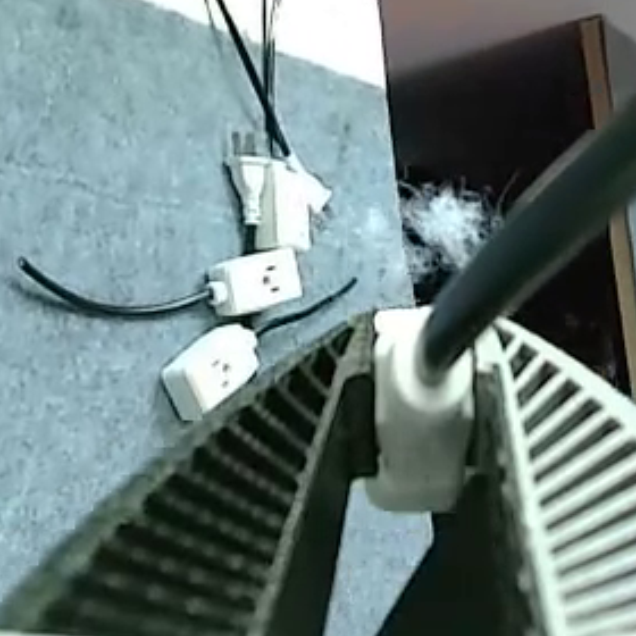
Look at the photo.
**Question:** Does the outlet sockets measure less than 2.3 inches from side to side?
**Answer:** Yep.

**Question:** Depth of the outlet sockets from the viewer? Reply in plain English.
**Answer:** The camera is separated from the outlet sockets by 21.1 inches.

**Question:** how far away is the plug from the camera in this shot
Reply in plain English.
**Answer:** The plug sits 4.9 inches from the camera.

